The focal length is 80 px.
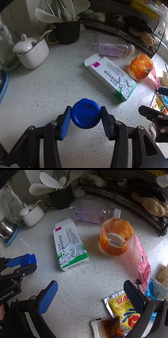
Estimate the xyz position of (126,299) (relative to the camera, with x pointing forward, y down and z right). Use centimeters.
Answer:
(12.0, 9.0, 8.2)

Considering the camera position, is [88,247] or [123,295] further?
[88,247]

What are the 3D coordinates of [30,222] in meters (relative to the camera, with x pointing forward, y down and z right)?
(0.230, -0.121, -0.200)

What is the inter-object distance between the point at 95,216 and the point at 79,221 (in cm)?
6.2

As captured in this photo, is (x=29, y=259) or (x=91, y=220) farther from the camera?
(x=91, y=220)

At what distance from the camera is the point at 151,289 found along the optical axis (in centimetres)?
11.4

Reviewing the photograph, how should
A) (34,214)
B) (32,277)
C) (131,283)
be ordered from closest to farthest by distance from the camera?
(131,283), (32,277), (34,214)

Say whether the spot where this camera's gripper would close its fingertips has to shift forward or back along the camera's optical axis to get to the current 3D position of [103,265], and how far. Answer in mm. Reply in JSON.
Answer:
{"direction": "forward", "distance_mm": 35}

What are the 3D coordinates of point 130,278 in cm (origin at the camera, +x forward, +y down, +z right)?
(14.0, 5.0, 9.7)

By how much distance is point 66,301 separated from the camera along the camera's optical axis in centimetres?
14.4

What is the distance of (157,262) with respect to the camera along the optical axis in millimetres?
137

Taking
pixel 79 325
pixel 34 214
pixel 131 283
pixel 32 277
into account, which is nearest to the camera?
pixel 131 283

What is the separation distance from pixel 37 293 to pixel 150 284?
0.274m

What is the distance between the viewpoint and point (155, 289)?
10.7 centimetres

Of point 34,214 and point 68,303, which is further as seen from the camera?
point 34,214

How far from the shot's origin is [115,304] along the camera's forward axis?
12.1 cm

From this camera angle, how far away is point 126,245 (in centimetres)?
13.1

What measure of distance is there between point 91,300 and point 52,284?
0.295 ft

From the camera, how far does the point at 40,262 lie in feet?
0.632

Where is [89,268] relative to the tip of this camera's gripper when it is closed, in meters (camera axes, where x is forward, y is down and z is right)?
(0.038, -0.013, 0.000)

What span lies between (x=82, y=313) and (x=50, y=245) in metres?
0.191

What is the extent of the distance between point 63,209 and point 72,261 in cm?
23.6

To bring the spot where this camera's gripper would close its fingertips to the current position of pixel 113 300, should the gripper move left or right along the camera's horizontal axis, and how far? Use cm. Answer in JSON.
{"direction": "right", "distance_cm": 4.4}

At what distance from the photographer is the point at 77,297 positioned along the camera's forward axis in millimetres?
144

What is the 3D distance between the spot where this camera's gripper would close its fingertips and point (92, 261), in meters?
0.052

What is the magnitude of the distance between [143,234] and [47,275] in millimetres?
284

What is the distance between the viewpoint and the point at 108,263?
16.2 centimetres
